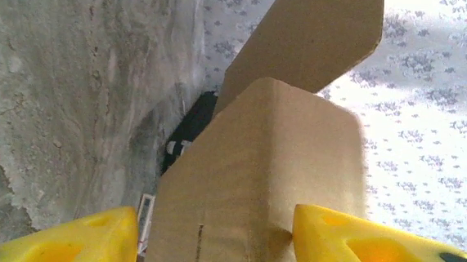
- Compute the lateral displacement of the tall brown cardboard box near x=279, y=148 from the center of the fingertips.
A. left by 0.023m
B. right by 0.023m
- B
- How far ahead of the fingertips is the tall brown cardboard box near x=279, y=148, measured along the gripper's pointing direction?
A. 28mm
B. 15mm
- A
